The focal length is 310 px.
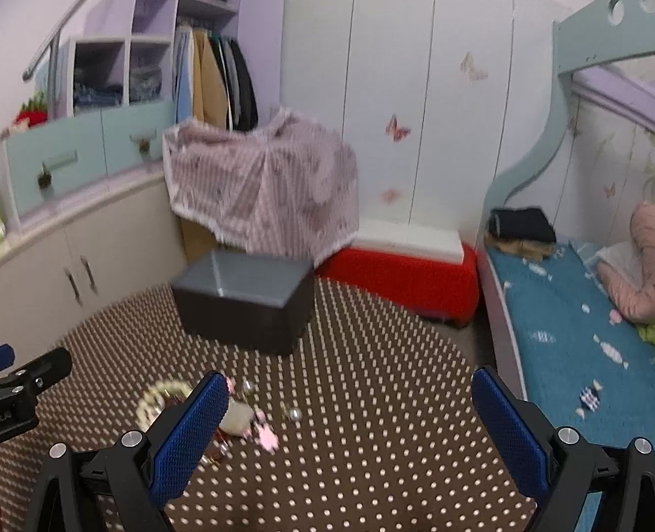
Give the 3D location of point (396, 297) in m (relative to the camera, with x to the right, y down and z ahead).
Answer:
(0.327, 0.150, 1.437)

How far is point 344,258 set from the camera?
1.419 m

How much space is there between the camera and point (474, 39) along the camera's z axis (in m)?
1.074

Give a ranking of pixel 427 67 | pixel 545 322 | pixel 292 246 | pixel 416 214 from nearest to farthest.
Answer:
pixel 545 322, pixel 292 246, pixel 427 67, pixel 416 214

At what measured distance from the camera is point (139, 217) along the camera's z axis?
93.6cm

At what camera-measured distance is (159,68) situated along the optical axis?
0.968 m

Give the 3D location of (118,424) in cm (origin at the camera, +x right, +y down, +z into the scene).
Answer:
(-20.7, 14.7, 21.8)

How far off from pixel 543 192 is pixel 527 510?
1.608 metres

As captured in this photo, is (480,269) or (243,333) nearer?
(243,333)

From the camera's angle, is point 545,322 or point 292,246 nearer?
point 545,322

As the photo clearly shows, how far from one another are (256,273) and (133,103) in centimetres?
109.8

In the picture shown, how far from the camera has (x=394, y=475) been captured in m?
0.192

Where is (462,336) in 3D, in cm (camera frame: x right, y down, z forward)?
(66.6, 34.1, 138.5)

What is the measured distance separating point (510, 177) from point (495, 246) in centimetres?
39.9

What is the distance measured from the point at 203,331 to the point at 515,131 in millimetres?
1582

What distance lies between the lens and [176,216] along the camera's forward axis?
1117 millimetres

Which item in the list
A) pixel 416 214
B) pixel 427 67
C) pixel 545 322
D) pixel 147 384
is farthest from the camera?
pixel 416 214

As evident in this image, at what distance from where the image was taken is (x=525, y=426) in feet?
0.211

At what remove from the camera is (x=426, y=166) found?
1462 millimetres

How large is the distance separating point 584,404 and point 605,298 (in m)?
0.712

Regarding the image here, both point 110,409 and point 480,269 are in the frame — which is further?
point 480,269

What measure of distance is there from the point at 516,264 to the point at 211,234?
49.17 inches

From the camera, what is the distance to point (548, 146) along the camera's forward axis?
1.159 m
